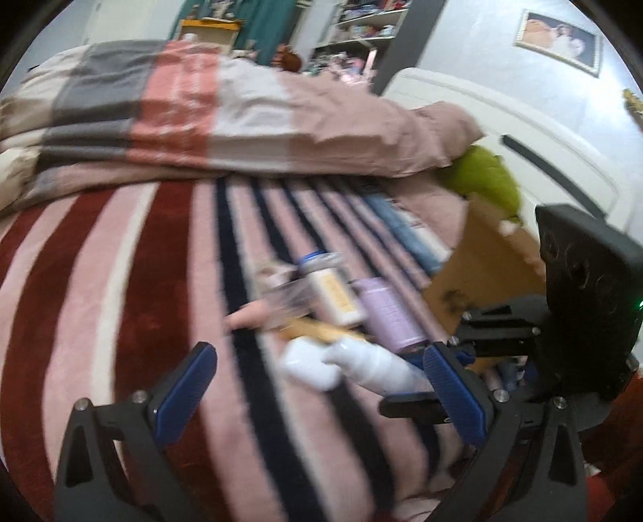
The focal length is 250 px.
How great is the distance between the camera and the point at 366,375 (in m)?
0.12

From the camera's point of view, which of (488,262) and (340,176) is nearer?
(488,262)

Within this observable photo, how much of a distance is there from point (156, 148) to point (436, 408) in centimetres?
49.7

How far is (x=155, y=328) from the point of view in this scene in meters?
0.18

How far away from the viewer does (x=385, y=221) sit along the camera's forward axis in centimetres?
53.6

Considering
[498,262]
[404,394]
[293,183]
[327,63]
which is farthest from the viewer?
[327,63]

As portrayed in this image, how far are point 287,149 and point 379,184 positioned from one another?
352 millimetres

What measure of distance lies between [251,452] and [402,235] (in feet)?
1.59

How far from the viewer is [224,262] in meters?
0.28

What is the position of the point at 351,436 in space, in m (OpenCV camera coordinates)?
(0.026, 0.139, 0.173)

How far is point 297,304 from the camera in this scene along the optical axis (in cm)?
24.8

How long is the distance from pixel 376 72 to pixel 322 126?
129.0 centimetres

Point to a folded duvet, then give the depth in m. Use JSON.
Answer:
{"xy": [225, 116], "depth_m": 0.380}

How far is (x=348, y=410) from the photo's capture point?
0.631 ft

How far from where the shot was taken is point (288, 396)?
185 mm

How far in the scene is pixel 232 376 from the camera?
0.18 m

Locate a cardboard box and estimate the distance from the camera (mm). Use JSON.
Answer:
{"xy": [486, 273], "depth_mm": 248}

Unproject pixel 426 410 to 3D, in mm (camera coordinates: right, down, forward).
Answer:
(58, 76, 110)
